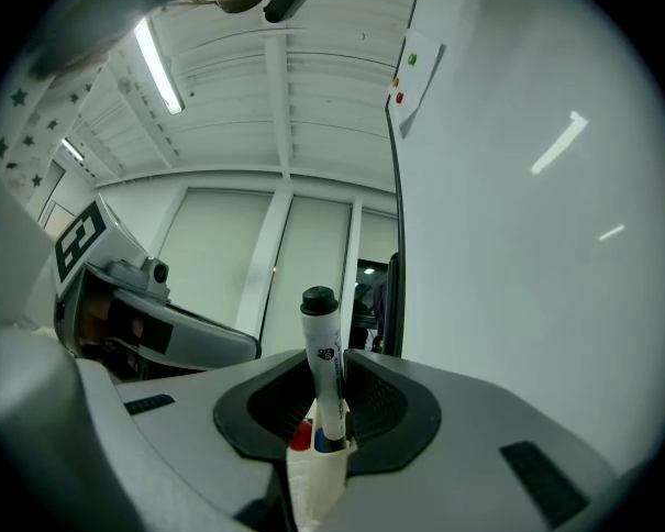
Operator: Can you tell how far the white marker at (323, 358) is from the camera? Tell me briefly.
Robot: About 78 mm.
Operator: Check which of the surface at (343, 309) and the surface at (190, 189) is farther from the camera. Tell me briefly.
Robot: The surface at (190, 189) is deeper.
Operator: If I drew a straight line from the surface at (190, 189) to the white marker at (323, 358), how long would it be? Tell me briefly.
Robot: My estimate is 3091 mm.
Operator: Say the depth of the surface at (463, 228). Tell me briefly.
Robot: Around 123 mm.
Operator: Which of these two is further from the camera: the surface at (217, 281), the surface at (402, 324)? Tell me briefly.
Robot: That would be the surface at (217, 281).
